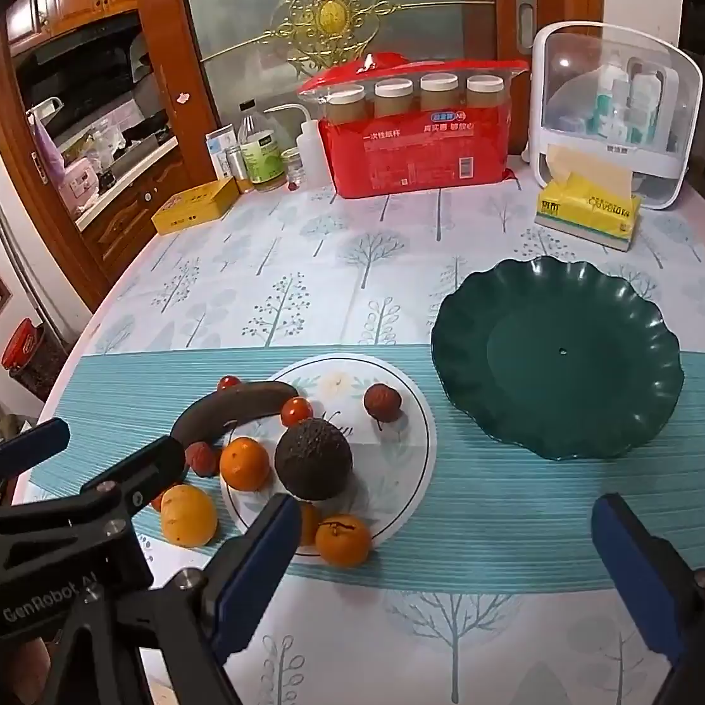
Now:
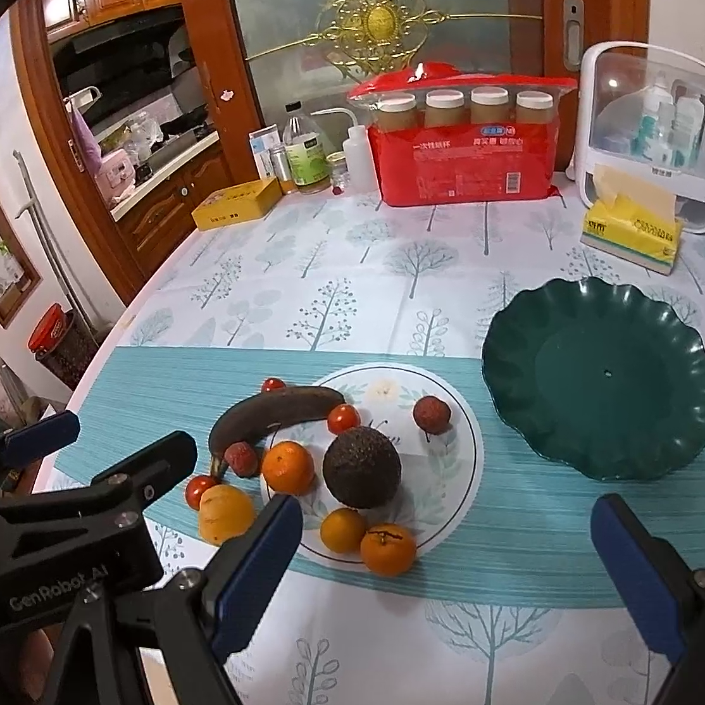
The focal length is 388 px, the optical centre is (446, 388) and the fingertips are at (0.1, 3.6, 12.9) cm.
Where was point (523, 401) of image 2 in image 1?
[474, 384]
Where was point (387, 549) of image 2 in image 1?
[341, 540]
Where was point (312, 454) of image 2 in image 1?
[267, 449]
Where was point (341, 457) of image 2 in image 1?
[290, 449]
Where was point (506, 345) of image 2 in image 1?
[456, 329]
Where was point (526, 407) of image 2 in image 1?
[477, 391]
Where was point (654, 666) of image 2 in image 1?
[627, 651]
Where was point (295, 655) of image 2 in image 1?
[262, 652]
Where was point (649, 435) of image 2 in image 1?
[607, 412]
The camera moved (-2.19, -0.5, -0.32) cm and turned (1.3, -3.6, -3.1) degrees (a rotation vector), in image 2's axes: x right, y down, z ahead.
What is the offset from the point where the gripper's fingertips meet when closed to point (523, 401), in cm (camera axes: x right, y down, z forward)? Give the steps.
Match in image 1: (474, 384)
Lens distortion: too large to triangulate
Estimated depth ≈ 33.4 cm
Right of the camera = (x − centre x) × depth ÷ focal length = (523 − 446) × 33.4 ÷ 388 = 6.6 cm
Down from the camera = (y − centre y) × depth ÷ focal length = (401 − 388) × 33.4 ÷ 388 = 1.1 cm
Offset = (right, down, depth) − fingertips = (6.6, 1.1, 33.4) − (0.1, 3.6, 12.9) = (6.5, -2.5, 20.5) cm
Between the fingers? no
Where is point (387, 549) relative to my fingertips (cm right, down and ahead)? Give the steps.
Match in image 1: (341, 540)
Lens distortion: too large to triangulate
Estimated depth ≈ 24.7 cm
Right of the camera ≈ -4.1 cm
Down from the camera ≈ 11.1 cm
Offset = (right, down, depth) − fingertips = (-4.1, 11.1, 24.7) − (0.1, 3.6, 12.9) = (-4.2, 7.5, 11.8) cm
Between the fingers? no
